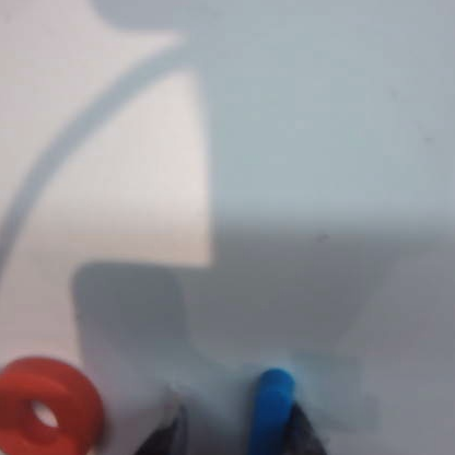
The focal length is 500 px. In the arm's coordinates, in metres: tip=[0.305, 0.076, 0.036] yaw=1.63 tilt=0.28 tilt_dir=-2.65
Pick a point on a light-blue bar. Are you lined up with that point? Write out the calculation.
Light-blue bar: at (272, 422)
Going straight down, the gripper lands at: (244, 395)
Error right in the image: about 0.007 m
Error up in the image: about -0.001 m
Image right, in the arm's axes = (cos(yaw), sin(yaw)) = (cos(1.63), sin(1.63)) = (-0.059, 0.998)
Image up, in the arm's axes = (-sin(yaw), cos(yaw)) = (-0.998, -0.059)
Move = error right * image right + error up * image up = 0.007 * (-0.059, 0.998) + (-0.001) * (-0.998, -0.059) = (0.001, 0.007) m
Goal = tip + move = (0.305, 0.076) + (0.001, 0.007) = (0.306, 0.083) m
Length of the move = sqrt(0.001^2 + 0.007^2) = 0.007 m
Lined up (within 0.02 m)? 0.007 < 0.02, so yes
